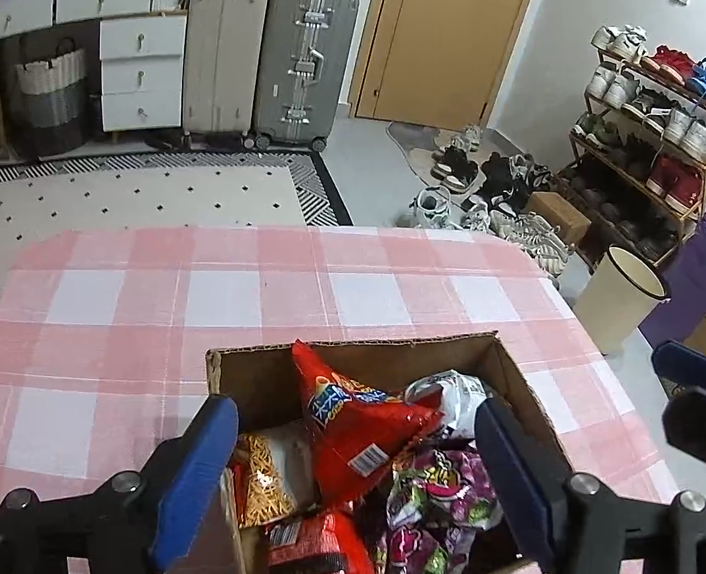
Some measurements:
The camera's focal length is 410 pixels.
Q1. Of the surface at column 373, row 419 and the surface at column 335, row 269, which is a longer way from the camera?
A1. surface at column 335, row 269

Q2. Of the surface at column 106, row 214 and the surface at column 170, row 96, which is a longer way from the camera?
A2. surface at column 170, row 96

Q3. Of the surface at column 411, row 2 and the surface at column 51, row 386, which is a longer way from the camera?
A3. surface at column 411, row 2

